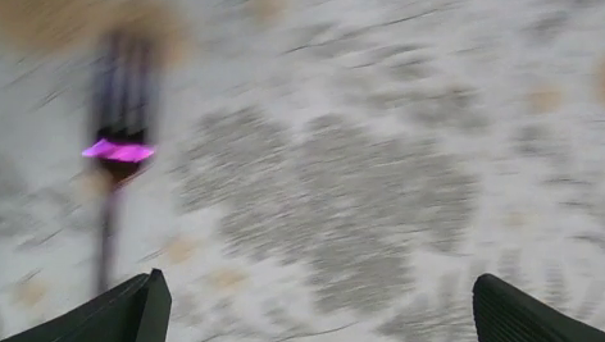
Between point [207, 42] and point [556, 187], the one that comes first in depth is point [207, 42].
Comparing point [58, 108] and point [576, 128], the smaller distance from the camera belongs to point [58, 108].
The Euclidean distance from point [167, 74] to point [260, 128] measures 4.5 centimeters.
